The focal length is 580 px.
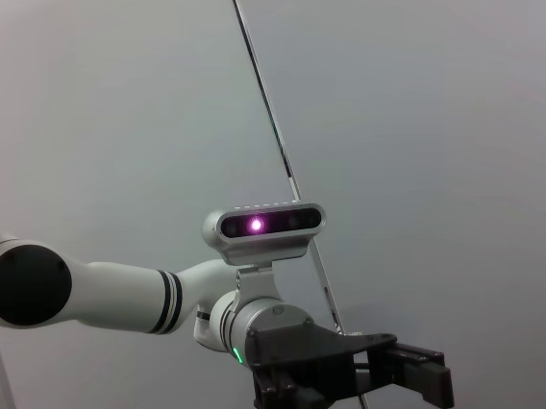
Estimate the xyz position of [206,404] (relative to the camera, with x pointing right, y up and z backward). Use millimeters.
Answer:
(-77, -232, -674)

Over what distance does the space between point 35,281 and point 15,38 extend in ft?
1.375

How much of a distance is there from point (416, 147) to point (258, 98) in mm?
197

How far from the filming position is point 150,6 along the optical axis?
0.717 metres

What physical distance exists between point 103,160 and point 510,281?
48.9cm

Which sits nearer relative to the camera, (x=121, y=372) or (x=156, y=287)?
(x=156, y=287)

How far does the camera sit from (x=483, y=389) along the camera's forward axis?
0.637m

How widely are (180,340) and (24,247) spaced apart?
0.965 ft

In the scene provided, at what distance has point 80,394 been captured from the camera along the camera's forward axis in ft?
2.222

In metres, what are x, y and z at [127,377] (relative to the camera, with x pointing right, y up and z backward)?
(-0.169, -0.202, -0.677)

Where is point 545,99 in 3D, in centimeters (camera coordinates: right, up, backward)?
(31.4, 12.1, -68.2)

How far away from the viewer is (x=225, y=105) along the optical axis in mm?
706

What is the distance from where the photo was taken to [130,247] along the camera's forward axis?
27.26 inches

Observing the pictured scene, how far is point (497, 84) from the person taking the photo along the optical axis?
2.251ft

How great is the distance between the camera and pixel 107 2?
0.718 m

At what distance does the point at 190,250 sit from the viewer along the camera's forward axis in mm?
692

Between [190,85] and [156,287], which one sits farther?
[190,85]

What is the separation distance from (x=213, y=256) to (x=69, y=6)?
355 millimetres

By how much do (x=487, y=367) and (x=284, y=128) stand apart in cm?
35.4

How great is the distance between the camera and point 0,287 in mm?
408
